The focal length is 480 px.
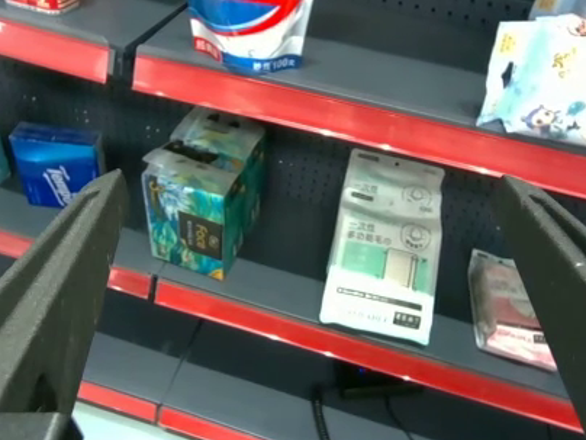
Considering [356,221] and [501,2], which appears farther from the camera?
[356,221]

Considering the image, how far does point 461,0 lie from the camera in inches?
26.85

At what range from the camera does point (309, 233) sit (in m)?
0.908

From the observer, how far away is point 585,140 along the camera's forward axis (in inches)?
18.85

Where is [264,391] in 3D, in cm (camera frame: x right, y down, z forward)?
(-6.1, 37.6, 105.1)

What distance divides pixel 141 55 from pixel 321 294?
18.68 inches

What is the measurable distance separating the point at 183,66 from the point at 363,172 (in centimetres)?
43.2

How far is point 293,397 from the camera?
3.461 ft

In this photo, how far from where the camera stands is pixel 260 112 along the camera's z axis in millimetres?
518

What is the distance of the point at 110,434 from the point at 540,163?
999 millimetres

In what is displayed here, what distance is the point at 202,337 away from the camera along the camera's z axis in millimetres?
1120

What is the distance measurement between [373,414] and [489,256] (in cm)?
43.7

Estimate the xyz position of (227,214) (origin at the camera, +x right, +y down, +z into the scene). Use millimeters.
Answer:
(-98, -9, 713)

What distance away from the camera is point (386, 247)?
790 mm

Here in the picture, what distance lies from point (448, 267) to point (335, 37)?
493mm

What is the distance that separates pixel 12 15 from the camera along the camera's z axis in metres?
0.532

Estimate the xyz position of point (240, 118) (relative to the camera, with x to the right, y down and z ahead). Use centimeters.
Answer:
(-9.0, -17.5, 81.5)

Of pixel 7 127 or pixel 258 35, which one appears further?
pixel 7 127

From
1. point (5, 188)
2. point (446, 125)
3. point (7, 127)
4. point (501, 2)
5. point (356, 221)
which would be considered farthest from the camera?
point (7, 127)

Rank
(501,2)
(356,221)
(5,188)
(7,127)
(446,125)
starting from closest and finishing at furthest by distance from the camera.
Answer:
1. (446,125)
2. (501,2)
3. (356,221)
4. (5,188)
5. (7,127)

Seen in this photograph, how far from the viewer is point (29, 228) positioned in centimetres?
81.8

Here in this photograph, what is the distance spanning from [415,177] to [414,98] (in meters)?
0.374

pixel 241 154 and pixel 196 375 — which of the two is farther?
pixel 196 375
